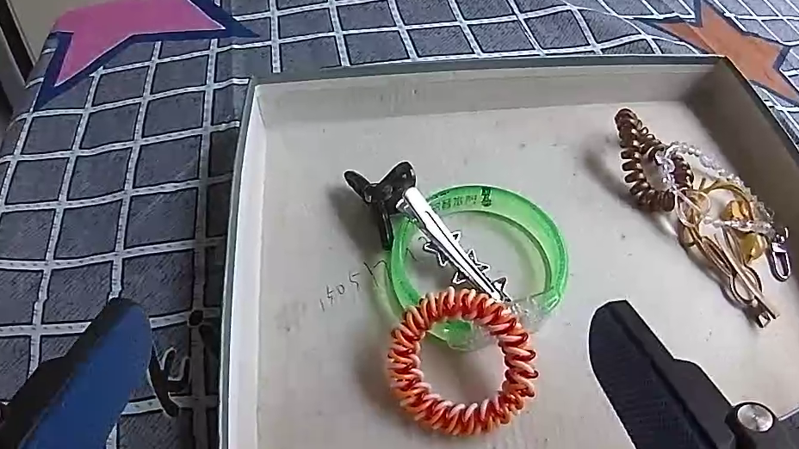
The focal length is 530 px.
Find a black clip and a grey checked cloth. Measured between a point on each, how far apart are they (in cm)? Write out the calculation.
Black clip: pixel (385, 198), depth ≈ 22.9 cm
Grey checked cloth: pixel (107, 193), depth ≈ 26.2 cm
Gap in the image plane ≈ 14.8 cm
Depth gap = 26.2 - 22.9 = 3.3 cm
Total distance = √(gap in the image plane² + depth gap²) = √(14.8² + 3.3²) = 15.2 cm
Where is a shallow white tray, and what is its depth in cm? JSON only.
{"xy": [318, 445], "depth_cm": 17.2}
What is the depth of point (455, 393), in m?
0.183
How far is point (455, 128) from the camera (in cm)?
28.3
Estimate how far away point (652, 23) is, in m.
0.366
